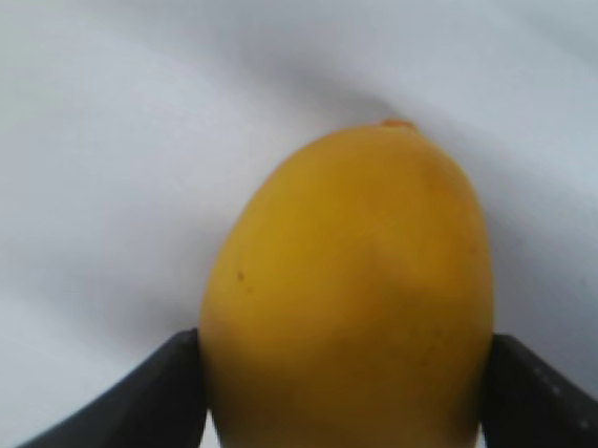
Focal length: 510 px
**Question:** What would it take, sideways and vertically, for the arm to point at the smooth oval yellow-orange mango at pixel 353,315?
**Answer:** In its own frame, the gripper should go toward the smooth oval yellow-orange mango at pixel 353,315 by 2 mm to the right and 27 mm up.

**Question:** What's the depth to the smooth oval yellow-orange mango at pixel 353,315?
**Answer:** The scene depth at the smooth oval yellow-orange mango at pixel 353,315 is 91 mm.

